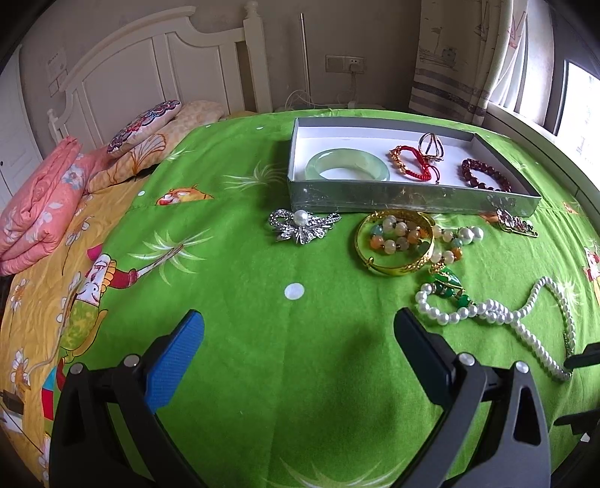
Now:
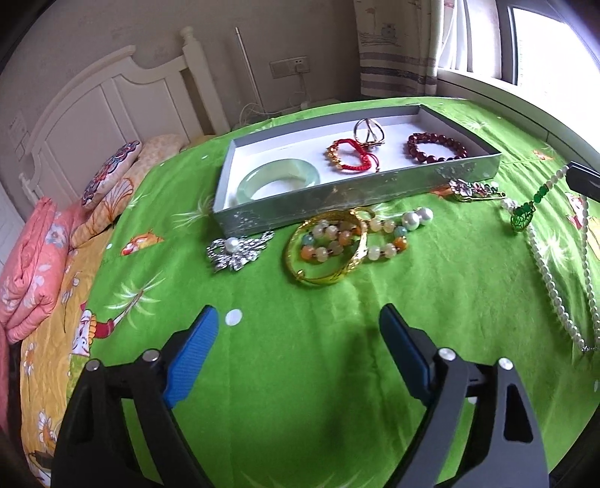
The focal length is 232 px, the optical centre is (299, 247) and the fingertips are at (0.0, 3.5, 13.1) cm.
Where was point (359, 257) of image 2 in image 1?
[429, 256]
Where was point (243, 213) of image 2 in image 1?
[312, 190]
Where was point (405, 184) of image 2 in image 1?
[460, 202]
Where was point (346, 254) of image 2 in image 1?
[411, 252]
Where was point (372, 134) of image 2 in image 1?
[436, 149]
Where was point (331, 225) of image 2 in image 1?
[400, 222]
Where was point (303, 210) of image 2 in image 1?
[373, 201]
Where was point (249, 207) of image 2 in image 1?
[319, 185]
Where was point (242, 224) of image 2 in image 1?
[309, 200]
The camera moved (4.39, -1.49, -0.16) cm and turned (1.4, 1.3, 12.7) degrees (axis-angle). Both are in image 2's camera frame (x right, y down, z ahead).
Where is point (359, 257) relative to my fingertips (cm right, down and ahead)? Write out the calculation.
In image 1: (429, 256)
Lens distortion: too large to triangulate
Estimated depth ≈ 13.7 cm
Right of the camera = (x − centre x) × depth ÷ focal length = (359 − 299) × 13.7 ÷ 232 = 3.5 cm
Down from the camera = (y − centre y) × depth ÷ focal length = (257 − 247) × 13.7 ÷ 232 = 0.6 cm
From the fingertips = (right, down, depth) − fingertips = (3.5, 0.6, 13.7) − (0.0, 3.5, 13.1) = (3.5, -2.9, 0.6) cm
Between the fingers? no
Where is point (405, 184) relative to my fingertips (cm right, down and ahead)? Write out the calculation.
In image 1: (460, 202)
Lens distortion: too large to triangulate
Estimated depth ≈ 17.2 cm
Right of the camera ≈ 8.8 cm
Down from the camera ≈ -5.2 cm
From the fingertips = (right, down, depth) − fingertips = (8.8, -5.2, 17.2) − (0.0, 3.5, 13.1) = (8.8, -8.7, 4.1) cm
Between the fingers? no
